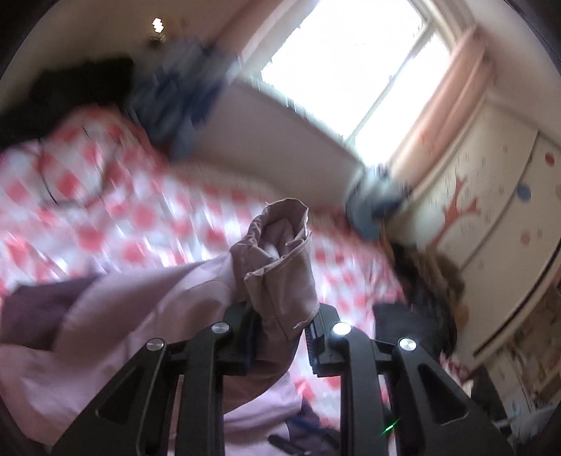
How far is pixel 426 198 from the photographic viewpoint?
152.5 centimetres

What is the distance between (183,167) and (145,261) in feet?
1.70

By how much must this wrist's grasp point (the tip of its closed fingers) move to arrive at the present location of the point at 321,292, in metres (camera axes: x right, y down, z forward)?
(0.140, 0.159, 0.566)

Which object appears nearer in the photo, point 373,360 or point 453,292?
point 373,360

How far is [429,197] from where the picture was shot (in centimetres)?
149.7

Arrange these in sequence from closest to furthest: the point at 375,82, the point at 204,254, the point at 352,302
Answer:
1. the point at 204,254
2. the point at 352,302
3. the point at 375,82

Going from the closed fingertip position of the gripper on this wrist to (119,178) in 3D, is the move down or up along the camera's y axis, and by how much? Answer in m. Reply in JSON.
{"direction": "up", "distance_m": 0.194}

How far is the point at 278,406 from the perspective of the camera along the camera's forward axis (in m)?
0.29

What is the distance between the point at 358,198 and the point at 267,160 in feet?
2.08

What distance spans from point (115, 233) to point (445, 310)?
138.3 centimetres

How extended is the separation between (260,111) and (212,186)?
1.436 feet

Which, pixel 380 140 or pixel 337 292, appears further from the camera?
pixel 380 140

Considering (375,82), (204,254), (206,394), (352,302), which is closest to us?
(206,394)

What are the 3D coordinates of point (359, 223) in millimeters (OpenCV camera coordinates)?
(510, -64, 1327)

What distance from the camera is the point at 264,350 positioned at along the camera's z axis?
0.09 metres

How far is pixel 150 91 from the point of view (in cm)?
60.1

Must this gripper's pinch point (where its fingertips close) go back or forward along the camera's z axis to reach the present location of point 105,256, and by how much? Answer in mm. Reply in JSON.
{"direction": "forward", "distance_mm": 212}

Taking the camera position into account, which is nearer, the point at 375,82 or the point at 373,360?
the point at 373,360

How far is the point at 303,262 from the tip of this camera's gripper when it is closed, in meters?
0.05

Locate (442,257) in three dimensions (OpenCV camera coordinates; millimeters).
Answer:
(1233, 176, 1298)

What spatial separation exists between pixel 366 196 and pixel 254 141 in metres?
0.76

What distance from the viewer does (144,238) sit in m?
0.47

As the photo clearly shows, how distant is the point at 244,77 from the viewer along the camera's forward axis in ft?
2.67

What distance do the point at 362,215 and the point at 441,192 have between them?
0.84 meters

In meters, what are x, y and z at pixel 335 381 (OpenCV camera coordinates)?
(0.131, 0.346, 0.414)

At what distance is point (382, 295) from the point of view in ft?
2.92

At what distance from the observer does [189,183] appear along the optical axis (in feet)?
2.44
